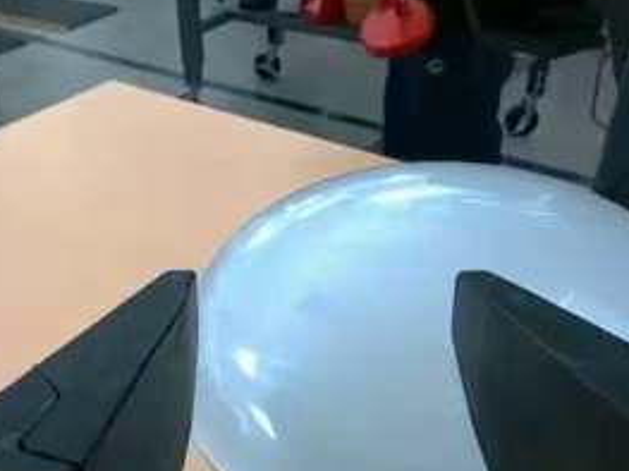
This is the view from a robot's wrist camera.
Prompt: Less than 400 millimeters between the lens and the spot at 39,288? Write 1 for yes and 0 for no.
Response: 0

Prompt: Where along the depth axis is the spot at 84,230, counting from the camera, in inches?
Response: Looks like 35.0 inches.

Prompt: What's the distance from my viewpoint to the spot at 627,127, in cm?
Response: Roughly 18.0 centimeters.

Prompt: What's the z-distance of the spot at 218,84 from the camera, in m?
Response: 2.822 meters or so.

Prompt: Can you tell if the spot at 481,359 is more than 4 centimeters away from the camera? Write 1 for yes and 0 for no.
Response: 1

